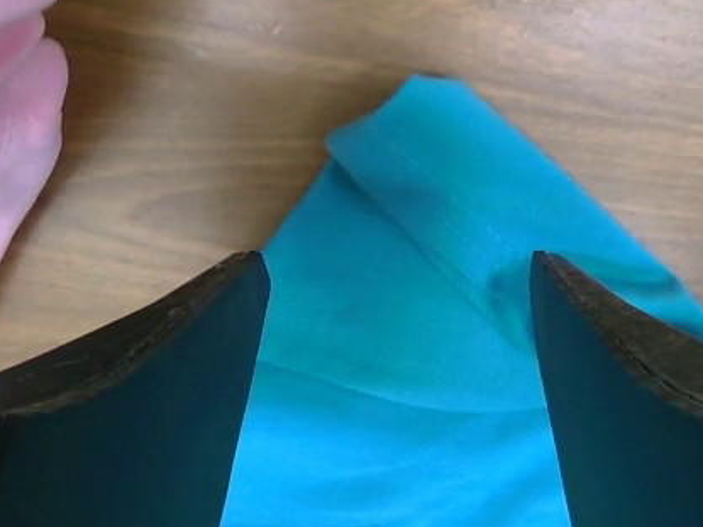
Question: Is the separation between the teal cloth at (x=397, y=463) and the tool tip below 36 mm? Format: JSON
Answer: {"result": false}

